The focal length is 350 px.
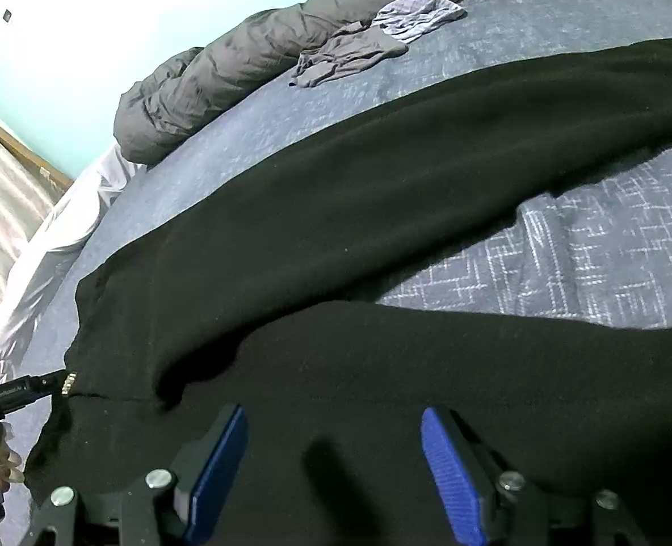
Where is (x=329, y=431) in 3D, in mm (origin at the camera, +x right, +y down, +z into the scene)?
(-3, 66, 136)

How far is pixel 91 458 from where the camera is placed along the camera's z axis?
0.207 metres

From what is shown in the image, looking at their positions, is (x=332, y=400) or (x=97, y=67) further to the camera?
(x=97, y=67)

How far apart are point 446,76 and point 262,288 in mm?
284

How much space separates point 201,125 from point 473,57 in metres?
0.696

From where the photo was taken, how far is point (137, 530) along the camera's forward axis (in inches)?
1.87

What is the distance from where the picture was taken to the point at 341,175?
8.80 inches

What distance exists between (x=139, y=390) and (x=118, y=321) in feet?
0.383

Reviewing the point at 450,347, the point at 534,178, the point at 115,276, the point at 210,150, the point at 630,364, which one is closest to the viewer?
the point at 630,364

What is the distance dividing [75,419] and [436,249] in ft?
1.168

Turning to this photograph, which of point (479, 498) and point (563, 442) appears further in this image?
point (563, 442)

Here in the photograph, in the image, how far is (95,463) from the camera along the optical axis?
20.0cm

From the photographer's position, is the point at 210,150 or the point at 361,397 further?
the point at 210,150

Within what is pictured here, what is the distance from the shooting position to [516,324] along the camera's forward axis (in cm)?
11.5

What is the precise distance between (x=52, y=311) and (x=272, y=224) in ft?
2.663

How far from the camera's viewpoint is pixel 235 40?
0.672m

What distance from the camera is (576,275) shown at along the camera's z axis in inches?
4.79

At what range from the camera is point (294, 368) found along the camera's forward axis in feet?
0.523

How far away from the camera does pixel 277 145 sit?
393 mm

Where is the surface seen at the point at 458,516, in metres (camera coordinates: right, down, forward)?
(0.031, 0.058, 0.066)

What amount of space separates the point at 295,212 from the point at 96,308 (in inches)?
11.71

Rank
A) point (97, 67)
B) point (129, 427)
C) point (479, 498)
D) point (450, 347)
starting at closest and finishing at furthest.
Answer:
point (479, 498), point (450, 347), point (129, 427), point (97, 67)

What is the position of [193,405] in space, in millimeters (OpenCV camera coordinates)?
(-86, 77, 186)
